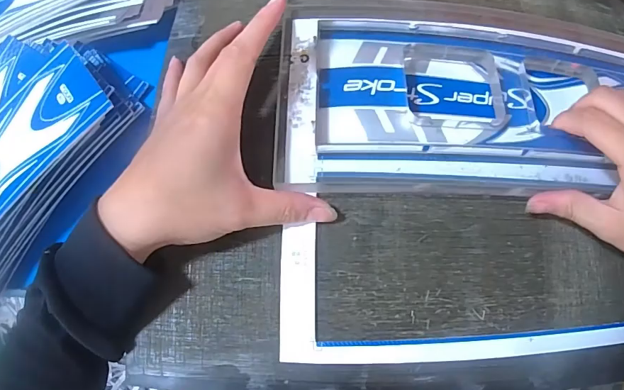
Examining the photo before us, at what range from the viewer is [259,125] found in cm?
29.4

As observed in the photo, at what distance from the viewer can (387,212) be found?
0.27 m

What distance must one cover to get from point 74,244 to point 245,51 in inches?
5.89

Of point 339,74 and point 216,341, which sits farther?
point 339,74

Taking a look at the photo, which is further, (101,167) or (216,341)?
(101,167)

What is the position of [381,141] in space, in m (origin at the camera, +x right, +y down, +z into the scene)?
(0.043, -0.034, 0.272)

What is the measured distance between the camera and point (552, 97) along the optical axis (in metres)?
0.29

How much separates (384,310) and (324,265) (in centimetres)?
4.6

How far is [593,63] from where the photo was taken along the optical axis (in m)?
0.29

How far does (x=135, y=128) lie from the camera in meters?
0.31

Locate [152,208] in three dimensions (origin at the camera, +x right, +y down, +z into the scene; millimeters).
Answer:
(-87, 6, 227)

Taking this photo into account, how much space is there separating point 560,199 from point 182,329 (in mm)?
251

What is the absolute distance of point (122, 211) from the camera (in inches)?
8.87

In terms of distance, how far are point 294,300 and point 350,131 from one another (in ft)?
0.36

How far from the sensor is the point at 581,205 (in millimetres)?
237

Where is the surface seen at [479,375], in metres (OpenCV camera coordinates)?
(0.102, 0.108, 0.235)

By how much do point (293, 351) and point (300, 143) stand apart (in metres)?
0.13

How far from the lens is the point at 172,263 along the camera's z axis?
263 mm

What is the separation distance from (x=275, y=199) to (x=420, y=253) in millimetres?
95

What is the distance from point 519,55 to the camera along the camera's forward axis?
0.929ft
